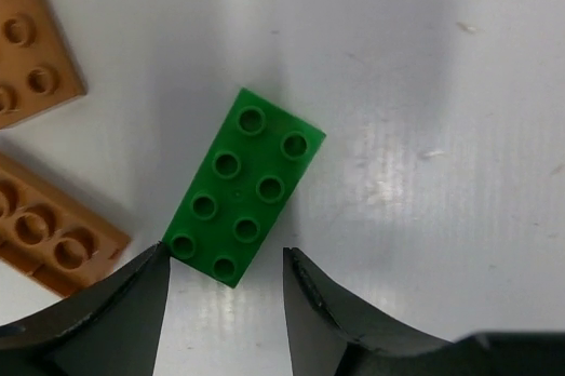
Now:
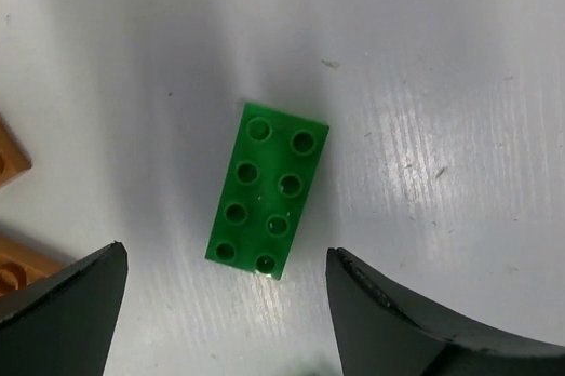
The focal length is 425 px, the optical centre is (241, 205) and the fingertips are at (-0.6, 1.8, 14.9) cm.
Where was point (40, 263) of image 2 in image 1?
[77, 211]
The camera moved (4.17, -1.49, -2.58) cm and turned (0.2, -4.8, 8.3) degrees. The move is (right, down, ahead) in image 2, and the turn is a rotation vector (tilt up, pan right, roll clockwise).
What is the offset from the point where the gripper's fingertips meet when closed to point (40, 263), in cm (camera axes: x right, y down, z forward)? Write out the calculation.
Same point in image 1: (77, 211)
Lens distortion: small
Without the rotation = (77, 211) rotated by (-0.2, 4.8, -8.3) degrees = (119, 233)
Disparity in x = 119 − 40 = 79 px
Pixels from centre = 119 − 241 = -122 px
Depth = (focal length × move right − pixels from centre × move ahead) / disparity = (425 × 4.17 − (-122) × (-2.58)) / 79 = (1772.25 − 314.76) / 79 = 1457.49 / 79 = 18.4 cm
Right of the camera = (x − centre x) × depth / focal length = (40 − 241) × 18.4 / 425 = -8.7 cm
Down from the camera = (y − centre y) × depth / focal length = (263 − 205) × 18.4 / 425 = 2.5 cm
Offset = (right, down, depth) − fingertips = (-8.7, 2.5, 18.4) − (-0.6, 1.8, 14.9) = (-8.1, 0.7, 3.5) cm
If I closed now, would that point be between the fingertips? no
